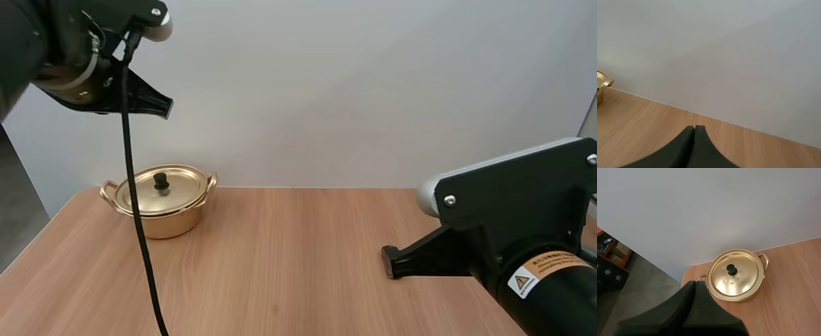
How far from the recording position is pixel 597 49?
0.539 metres

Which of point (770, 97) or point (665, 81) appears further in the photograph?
point (665, 81)

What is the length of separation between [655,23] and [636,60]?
0.145m

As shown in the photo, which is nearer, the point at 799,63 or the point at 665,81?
the point at 799,63

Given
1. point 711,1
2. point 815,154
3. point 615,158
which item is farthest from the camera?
point 815,154

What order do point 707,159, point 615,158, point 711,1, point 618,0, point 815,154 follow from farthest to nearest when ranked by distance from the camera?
1. point 815,154
2. point 618,0
3. point 711,1
4. point 615,158
5. point 707,159

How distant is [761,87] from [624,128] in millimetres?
420

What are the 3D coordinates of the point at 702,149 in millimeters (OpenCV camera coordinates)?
(-3, 33, 77)

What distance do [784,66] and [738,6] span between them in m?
0.212

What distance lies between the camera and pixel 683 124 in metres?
0.501

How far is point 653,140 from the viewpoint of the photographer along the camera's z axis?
417mm

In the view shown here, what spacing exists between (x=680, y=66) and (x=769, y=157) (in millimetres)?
389

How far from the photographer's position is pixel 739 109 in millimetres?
531

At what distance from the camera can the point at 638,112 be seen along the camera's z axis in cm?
50.6

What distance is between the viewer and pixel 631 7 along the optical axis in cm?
46.1

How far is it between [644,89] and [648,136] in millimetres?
202

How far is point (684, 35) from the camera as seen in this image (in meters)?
0.467

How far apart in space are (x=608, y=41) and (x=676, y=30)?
242 millimetres

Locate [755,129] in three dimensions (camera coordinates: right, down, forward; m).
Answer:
(0.167, 0.165, 0.552)

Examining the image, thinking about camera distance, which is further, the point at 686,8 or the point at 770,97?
the point at 770,97

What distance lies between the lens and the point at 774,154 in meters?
0.467

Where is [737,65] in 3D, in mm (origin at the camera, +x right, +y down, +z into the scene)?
(86, -55, 474)

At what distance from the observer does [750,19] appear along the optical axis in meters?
0.419
